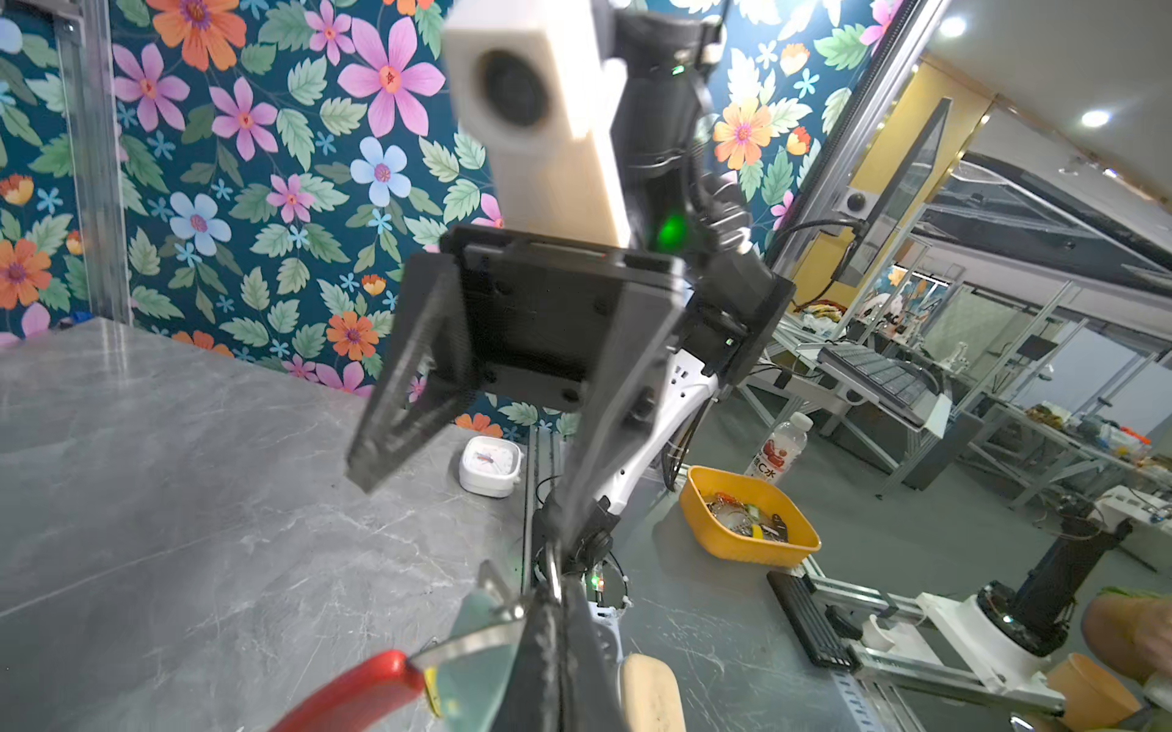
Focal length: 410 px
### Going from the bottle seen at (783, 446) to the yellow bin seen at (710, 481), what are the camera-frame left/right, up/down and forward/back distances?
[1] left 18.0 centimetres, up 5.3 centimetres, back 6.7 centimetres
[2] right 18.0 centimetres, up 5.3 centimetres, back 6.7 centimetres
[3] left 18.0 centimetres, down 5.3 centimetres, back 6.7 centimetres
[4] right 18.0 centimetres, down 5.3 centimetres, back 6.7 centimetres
[3]

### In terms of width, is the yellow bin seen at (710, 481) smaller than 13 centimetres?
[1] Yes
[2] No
[2]

